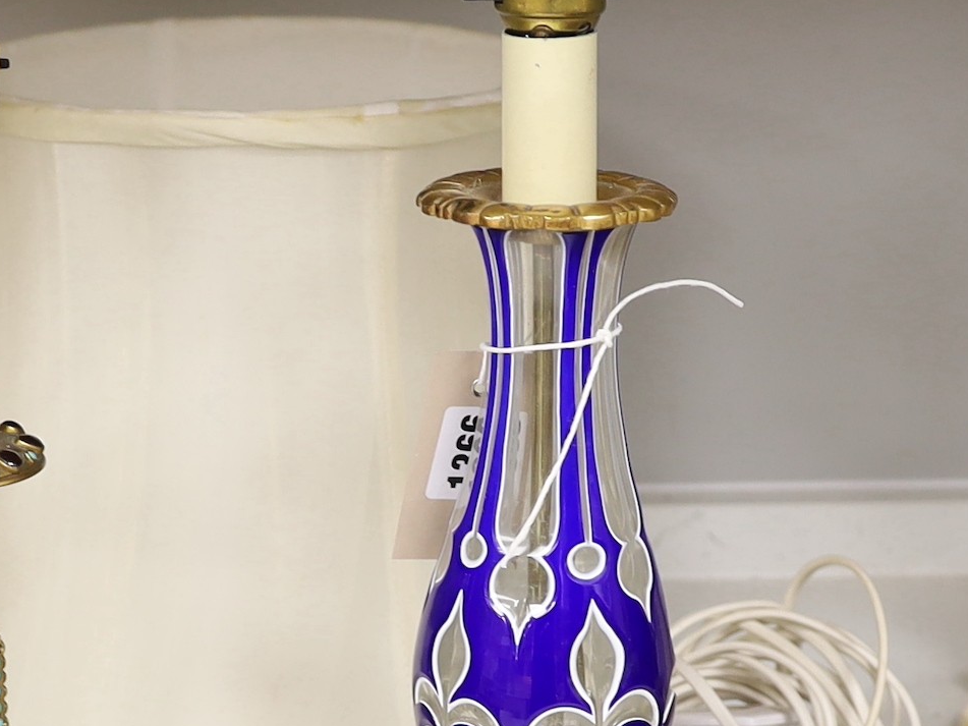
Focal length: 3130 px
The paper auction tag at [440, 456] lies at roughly 999 millimetres from the camera.
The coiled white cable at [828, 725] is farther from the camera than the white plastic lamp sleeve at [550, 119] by 209 millimetres.
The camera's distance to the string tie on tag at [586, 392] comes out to 942 millimetres.
